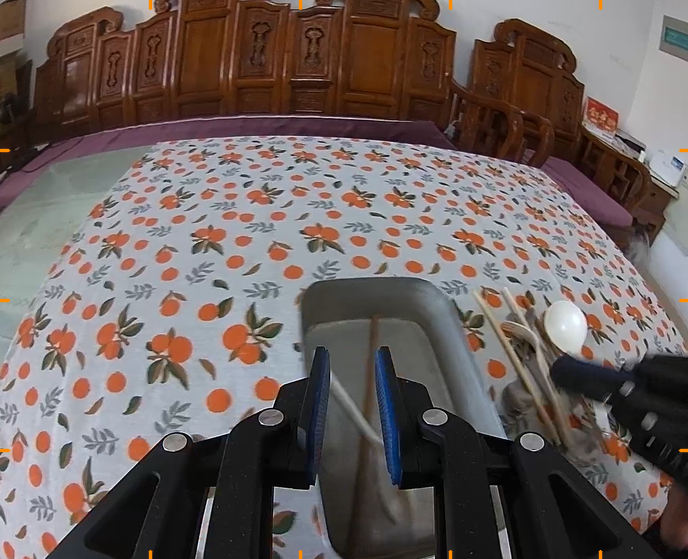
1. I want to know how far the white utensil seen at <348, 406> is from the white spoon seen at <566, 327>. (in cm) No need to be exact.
26 cm.
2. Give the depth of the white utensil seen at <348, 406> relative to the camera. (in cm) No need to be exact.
23 cm.
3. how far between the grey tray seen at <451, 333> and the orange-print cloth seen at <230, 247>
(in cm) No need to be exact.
26 cm.
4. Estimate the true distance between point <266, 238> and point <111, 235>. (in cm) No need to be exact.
23 cm.
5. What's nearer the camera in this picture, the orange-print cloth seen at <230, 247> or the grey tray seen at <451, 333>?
The grey tray.
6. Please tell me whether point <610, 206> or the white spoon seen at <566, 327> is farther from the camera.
Point <610, 206>.
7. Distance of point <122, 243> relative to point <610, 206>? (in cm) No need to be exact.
147 cm.
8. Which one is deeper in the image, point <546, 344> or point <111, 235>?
Point <111, 235>.
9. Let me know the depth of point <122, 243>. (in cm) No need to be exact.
34 cm.
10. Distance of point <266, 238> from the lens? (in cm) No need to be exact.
37 cm.
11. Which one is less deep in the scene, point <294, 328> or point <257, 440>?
Point <257, 440>.
